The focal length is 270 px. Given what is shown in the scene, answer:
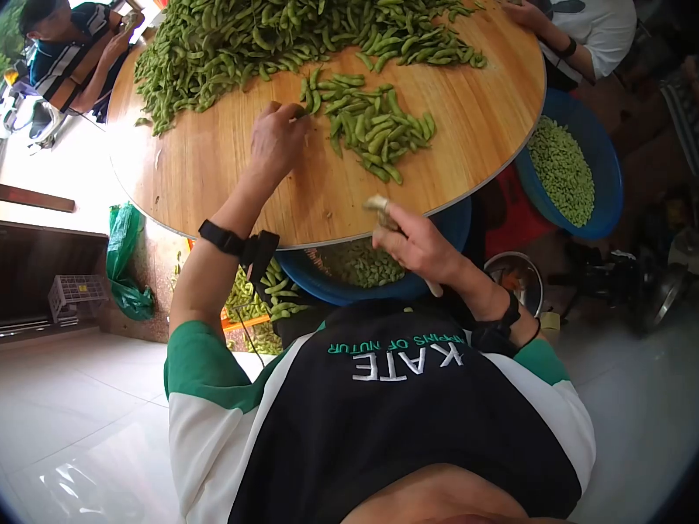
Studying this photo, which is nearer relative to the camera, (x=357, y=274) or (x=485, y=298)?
(x=485, y=298)

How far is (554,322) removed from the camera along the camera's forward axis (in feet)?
3.283

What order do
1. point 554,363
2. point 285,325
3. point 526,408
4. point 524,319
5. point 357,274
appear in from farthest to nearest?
1. point 357,274
2. point 285,325
3. point 524,319
4. point 554,363
5. point 526,408

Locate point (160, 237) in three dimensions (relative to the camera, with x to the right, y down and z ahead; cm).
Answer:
(-111.3, -13.9, 129.4)

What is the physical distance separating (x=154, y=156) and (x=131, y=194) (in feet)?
0.312

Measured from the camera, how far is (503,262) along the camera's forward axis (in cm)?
109.5

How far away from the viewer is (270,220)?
15.29 inches

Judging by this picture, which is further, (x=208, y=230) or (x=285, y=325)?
(x=285, y=325)

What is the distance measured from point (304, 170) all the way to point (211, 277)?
209 mm

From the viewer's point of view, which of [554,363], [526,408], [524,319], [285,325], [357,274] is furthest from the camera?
[357,274]

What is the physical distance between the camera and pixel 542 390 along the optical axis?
0.194 metres

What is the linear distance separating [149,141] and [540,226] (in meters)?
1.132

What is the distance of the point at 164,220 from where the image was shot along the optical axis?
1.322ft

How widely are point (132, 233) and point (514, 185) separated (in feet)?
6.279

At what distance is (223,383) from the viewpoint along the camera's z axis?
0.711ft

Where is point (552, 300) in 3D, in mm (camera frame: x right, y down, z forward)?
(1060, 212, 1095)

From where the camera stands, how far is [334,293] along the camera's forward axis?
20.19 inches

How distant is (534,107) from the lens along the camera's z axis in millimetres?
360

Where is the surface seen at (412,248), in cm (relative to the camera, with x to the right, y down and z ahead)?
(7.0, -1.5, 29.4)

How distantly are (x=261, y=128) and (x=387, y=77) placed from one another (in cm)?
24.4

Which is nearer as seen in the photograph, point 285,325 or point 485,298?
point 485,298

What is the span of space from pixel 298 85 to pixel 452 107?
0.874ft

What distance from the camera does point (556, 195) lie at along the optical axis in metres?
0.573
